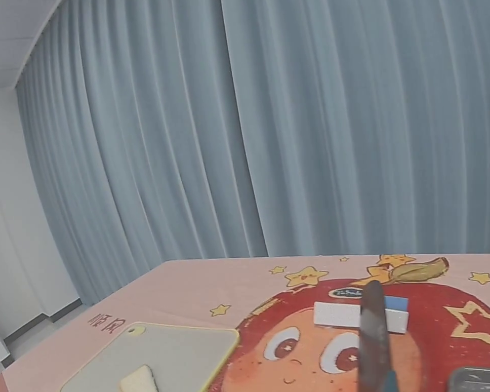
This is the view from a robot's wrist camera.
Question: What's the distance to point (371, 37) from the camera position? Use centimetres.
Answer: Depth: 81.0 centimetres.

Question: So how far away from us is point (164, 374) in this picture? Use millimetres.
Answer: It's about 284 millimetres away.

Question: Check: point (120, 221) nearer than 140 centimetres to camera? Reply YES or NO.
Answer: NO

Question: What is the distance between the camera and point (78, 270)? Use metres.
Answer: The camera is 2.762 metres from point (78, 270).

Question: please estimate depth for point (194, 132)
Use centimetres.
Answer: Estimated at 130.4 centimetres.

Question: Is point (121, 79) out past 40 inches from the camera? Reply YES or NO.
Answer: YES

